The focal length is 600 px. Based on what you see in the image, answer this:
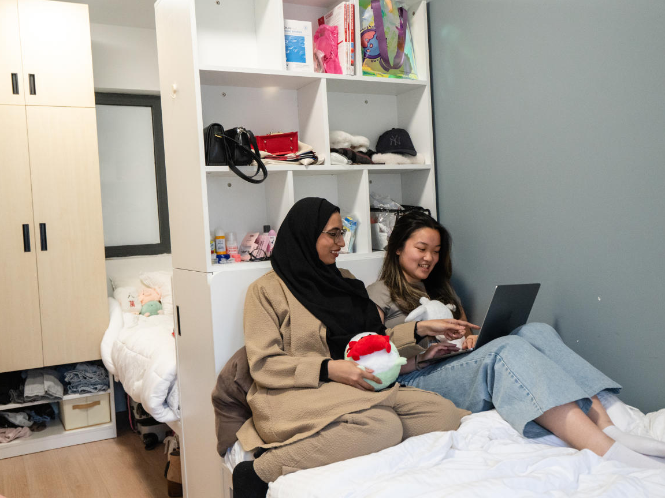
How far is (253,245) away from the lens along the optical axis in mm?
2208

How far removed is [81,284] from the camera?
3375 millimetres

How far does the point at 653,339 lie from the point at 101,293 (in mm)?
2805

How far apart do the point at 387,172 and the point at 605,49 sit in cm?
104

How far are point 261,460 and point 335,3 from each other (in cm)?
178

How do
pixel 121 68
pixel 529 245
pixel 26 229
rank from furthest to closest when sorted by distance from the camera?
pixel 121 68
pixel 26 229
pixel 529 245

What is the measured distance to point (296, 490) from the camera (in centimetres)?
136

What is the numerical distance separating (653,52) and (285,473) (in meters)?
1.50

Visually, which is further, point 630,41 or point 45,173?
point 45,173

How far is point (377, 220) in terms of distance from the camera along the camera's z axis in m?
2.50

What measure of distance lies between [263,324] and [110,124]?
2690 millimetres

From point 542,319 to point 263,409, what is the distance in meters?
1.00

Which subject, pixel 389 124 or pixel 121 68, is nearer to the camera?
pixel 389 124

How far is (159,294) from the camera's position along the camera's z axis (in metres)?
3.65

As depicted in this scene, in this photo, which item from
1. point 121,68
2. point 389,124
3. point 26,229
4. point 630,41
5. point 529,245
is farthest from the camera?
point 121,68

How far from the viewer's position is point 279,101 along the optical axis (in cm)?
239

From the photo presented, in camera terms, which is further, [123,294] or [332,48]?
[123,294]

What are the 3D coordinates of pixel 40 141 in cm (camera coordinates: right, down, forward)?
(-158, -58, 325)

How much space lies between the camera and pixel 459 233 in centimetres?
243

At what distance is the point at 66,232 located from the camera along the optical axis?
3321 mm

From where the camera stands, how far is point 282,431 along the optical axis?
5.28ft

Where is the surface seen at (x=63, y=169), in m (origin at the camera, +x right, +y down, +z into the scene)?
(-1.48, -0.44, 3.30)

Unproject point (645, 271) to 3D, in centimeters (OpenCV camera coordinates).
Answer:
(89, 6, 173)
